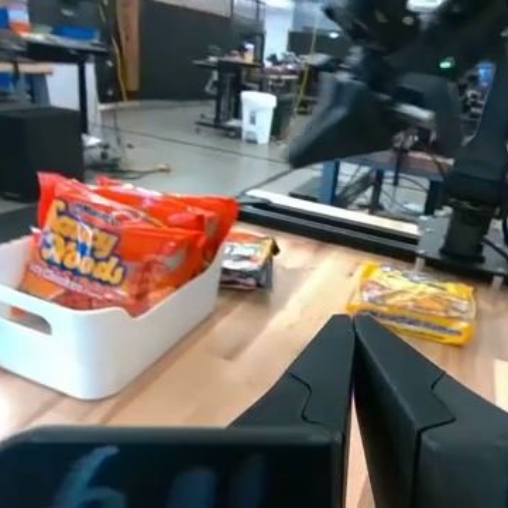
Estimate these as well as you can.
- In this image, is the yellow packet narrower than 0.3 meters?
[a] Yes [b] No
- a
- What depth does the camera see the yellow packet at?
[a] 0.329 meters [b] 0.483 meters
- b
